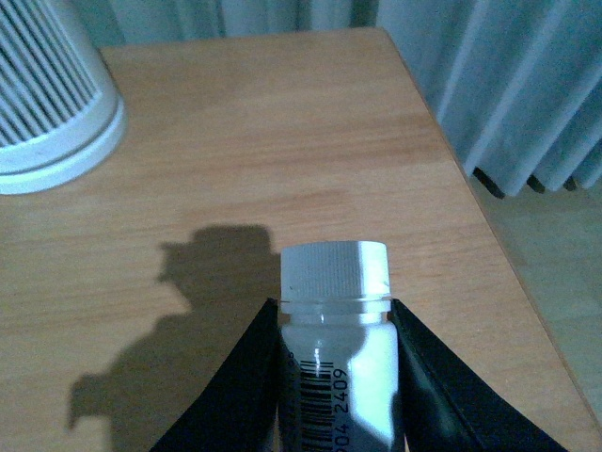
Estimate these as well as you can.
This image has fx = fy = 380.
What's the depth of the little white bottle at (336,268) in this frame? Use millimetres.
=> I'd estimate 84mm.
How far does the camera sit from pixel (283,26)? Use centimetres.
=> Close to 50.1cm.
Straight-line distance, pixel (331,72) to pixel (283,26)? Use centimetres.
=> Approximately 21.4cm.
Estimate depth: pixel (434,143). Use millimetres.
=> Approximately 289mm.
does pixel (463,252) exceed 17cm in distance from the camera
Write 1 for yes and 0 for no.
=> 1
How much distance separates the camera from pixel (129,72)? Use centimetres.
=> 33.5cm or so.
